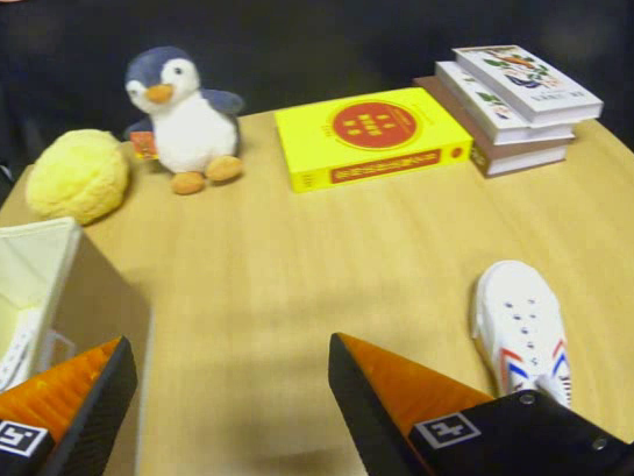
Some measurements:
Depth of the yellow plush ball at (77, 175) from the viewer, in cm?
roughly 42.8 centimeters

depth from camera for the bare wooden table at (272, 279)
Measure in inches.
roughly 16.0 inches

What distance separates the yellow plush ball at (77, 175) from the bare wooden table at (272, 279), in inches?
roughly 12.0 inches

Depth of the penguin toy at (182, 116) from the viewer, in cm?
roughly 46.2 centimeters

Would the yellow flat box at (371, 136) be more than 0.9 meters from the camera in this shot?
no

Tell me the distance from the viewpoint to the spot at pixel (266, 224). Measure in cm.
roughly 46.5 centimeters

